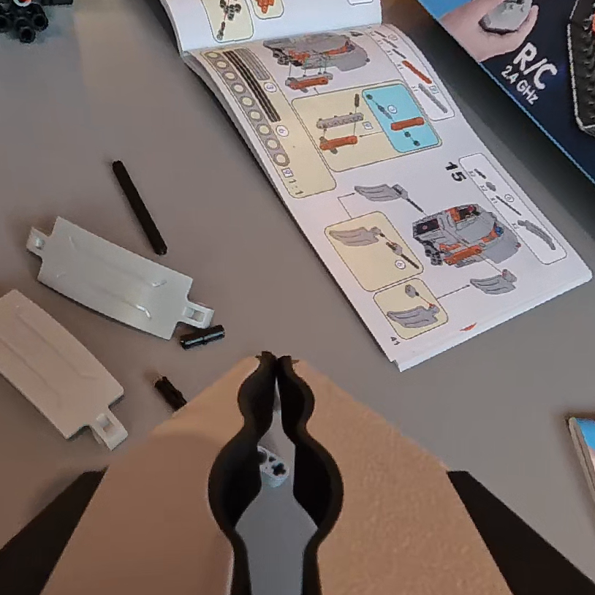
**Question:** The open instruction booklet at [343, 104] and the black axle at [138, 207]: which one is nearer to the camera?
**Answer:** the black axle

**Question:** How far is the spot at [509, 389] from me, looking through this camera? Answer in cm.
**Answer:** 24.1 centimetres

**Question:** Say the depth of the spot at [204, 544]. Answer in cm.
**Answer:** 7.7 centimetres

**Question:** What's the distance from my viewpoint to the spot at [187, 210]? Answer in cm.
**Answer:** 25.2 centimetres

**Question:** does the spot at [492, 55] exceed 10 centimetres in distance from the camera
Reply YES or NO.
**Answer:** YES

